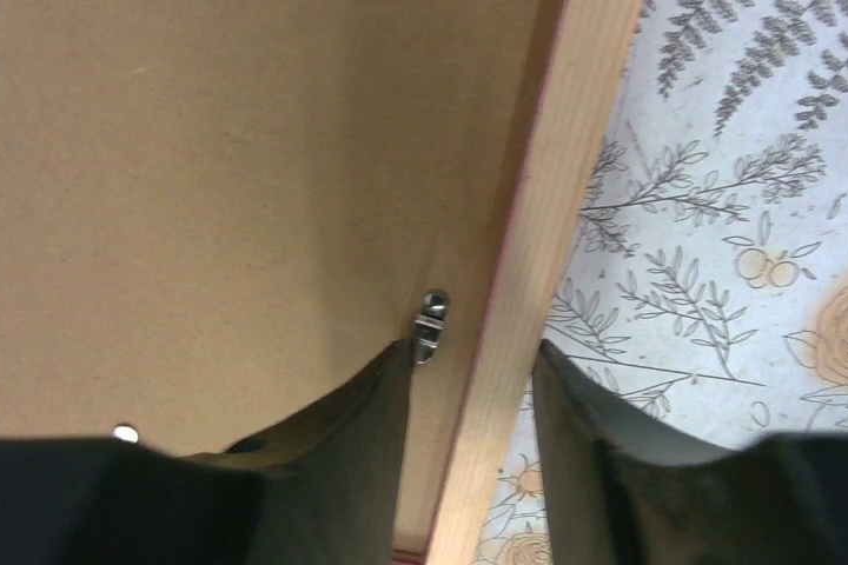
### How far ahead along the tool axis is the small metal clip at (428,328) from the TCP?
8 mm in the pointing direction.

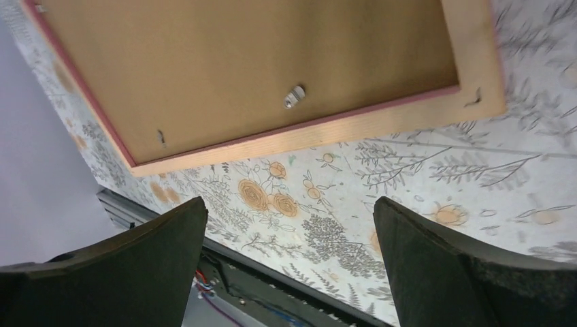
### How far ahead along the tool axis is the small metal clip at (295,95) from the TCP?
86 mm in the pointing direction.

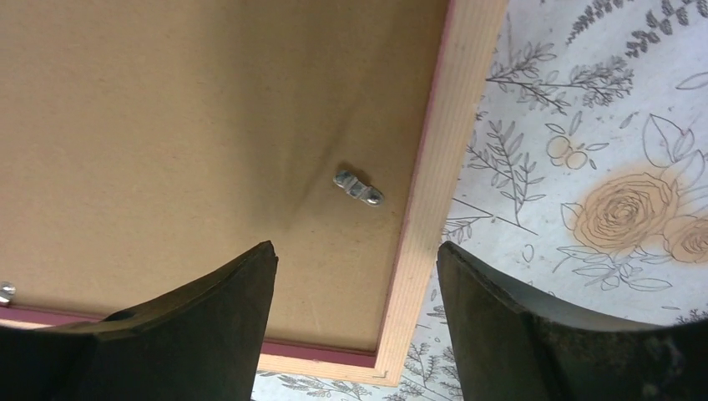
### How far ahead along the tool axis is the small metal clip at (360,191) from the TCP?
24 mm in the pointing direction.

